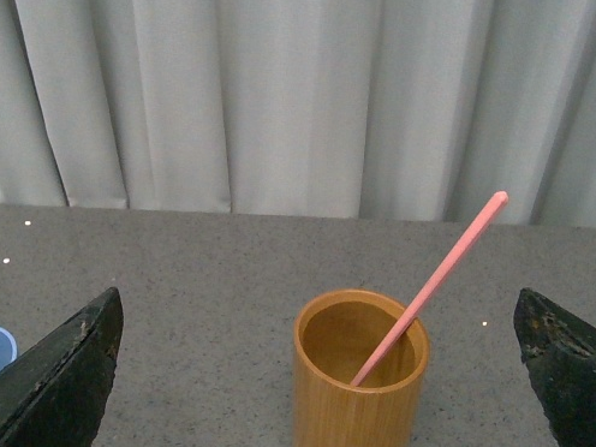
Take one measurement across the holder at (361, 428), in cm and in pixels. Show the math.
Physical size ≈ 7.5 cm
Opposite edges: (294, 382), (422, 382)
Size in pixels = 422 - 294 = 128 px
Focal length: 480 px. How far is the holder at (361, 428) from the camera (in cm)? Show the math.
Depth = focal length · physical size / size in pixels = 480 · 7.5 / 128 = 28.1 cm
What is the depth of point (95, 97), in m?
0.563
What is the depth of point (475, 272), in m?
0.536
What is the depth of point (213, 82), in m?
0.546
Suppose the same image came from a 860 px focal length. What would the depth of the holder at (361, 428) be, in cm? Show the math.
Depth = focal length · physical size / size in pixels = 860 · 7.5 / 128 = 50.4 cm
